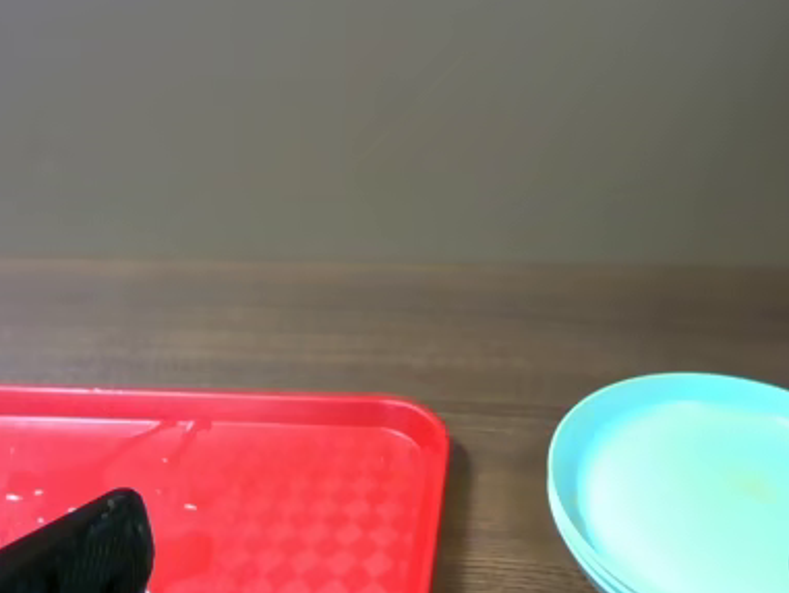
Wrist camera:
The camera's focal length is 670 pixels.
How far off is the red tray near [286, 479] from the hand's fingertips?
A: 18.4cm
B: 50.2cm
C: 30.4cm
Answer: C
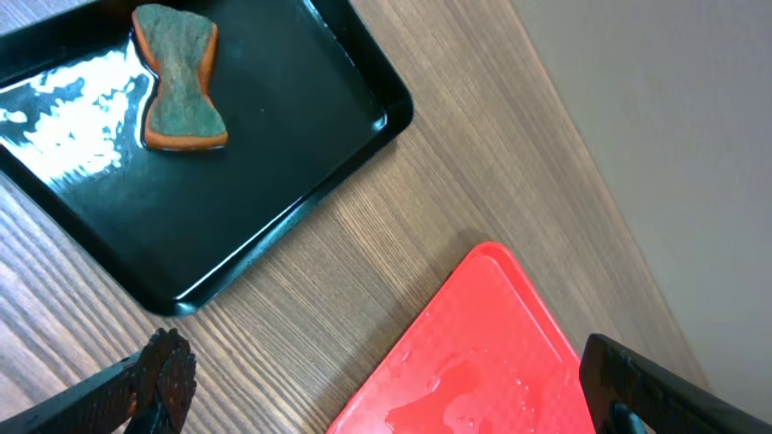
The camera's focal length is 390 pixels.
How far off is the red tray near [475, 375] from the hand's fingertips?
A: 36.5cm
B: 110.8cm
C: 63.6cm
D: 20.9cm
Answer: A
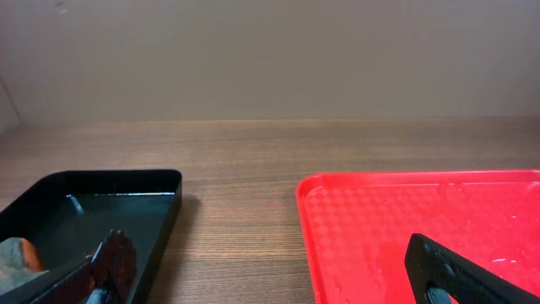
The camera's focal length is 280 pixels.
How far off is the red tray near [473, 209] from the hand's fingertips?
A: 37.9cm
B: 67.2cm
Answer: A
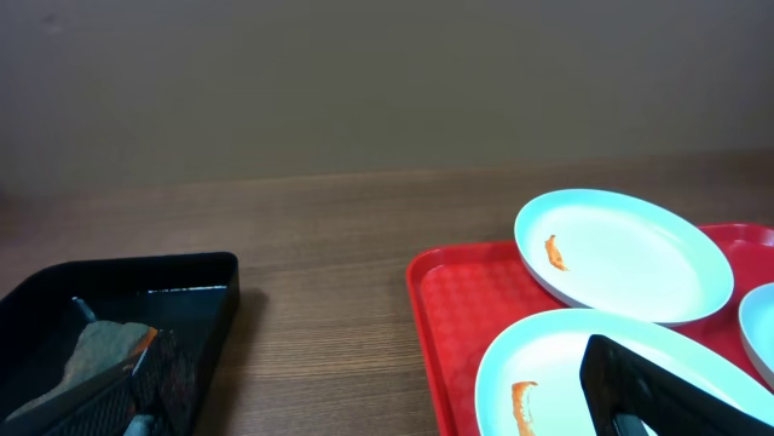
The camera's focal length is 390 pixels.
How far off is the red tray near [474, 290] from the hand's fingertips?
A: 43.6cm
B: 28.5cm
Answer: B
